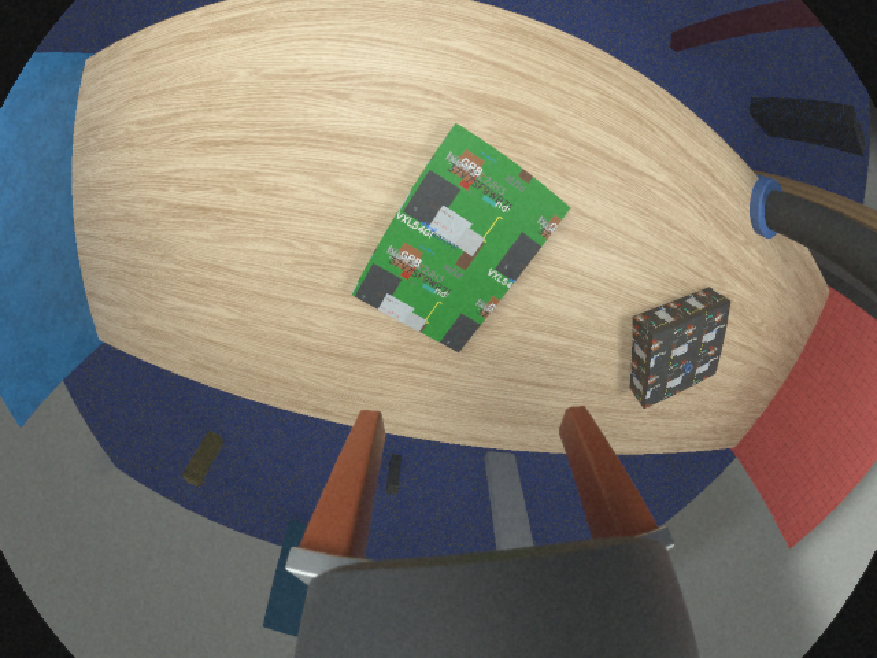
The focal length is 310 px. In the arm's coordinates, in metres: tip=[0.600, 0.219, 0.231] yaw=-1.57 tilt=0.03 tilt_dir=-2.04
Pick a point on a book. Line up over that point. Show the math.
Book: at (459, 240)
Going straight down, the gripper lands at: (449, 252)
Gap right in the picture ≈ 0.010 m
Gap up in the picture ≈ 0.011 m
Picture right, in the arm's axes = (cos(yaw), sin(yaw)) = (cos(-1.57), sin(-1.57)) = (0.001, -1.000)
Picture up, in the arm's axes = (-sin(yaw), cos(yaw)) = (1.000, 0.001)
Move = gap right × picture right + gap up × picture up = 0.010 × (0.001, -1.000) + 0.011 × (1.000, 0.001) = (0.011, -0.010) m
New position = tip + move = (0.600, 0.219) + (0.011, -0.010) = (0.611, 0.209) m
Length of the move = √(0.011² + (-0.010)²) = 0.015 m
Lined up before the move (within 0.02 m)? 0.015 < 0.02, so yes
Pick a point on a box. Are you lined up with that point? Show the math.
Box: at (677, 344)
Going straight down, the gripper lands at: (449, 252)
Gap right in the picture ≈ 0.279 m
Gap up in the picture ≈ -0.091 m
Picture right, in the arm's axes = (cos(yaw), sin(yaw)) = (cos(-1.57), sin(-1.57)) = (0.001, -1.000)
Picture up, in the arm's axes = (-sin(yaw), cos(yaw)) = (1.000, 0.001)
Move = gap right × picture right + gap up × picture up = 0.279 × (0.001, -1.000) + (-0.091) × (1.000, 0.001) = (-0.091, -0.279) m
New position = tip + move = (0.600, 0.219) + (-0.091, -0.279) = (0.509, -0.060) m
Length of the move = √((-0.091)² + (-0.279)²) = 0.293 m
Lined up (within 0.02 m)? 0.293 ≥ 0.02, so no
